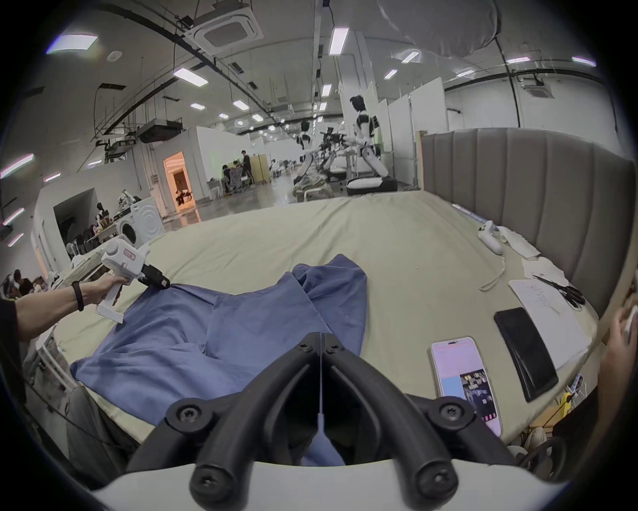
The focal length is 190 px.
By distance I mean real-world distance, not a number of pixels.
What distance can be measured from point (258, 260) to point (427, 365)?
17.70 inches

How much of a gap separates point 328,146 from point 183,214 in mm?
5171

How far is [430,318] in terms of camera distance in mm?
254

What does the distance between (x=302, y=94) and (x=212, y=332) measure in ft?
30.508

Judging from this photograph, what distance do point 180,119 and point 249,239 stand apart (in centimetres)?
846.5

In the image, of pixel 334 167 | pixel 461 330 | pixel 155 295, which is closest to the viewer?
pixel 461 330

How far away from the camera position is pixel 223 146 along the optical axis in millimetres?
6547

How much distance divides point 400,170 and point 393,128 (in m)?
0.973

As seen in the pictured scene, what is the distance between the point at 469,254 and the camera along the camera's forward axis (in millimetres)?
376

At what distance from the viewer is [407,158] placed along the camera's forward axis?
304.4cm

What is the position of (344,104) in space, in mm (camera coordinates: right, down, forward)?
(801, -4797, 4732)

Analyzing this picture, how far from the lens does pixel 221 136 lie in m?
6.418

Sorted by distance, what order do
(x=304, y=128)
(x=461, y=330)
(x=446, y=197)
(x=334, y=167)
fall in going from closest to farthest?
(x=461, y=330) → (x=446, y=197) → (x=304, y=128) → (x=334, y=167)

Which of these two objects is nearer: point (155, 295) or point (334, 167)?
point (155, 295)

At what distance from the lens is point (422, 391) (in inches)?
6.36

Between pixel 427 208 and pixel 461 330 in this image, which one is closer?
pixel 461 330

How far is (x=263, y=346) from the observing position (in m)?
0.247

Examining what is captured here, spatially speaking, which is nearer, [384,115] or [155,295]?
[155,295]

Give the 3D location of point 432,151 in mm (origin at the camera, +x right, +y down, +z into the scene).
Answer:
(601, -553, 788)

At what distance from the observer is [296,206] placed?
0.996 m

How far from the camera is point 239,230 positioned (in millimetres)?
774

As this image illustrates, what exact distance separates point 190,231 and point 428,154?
145.2cm

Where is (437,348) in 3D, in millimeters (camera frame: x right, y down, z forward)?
(158, 123, 201)
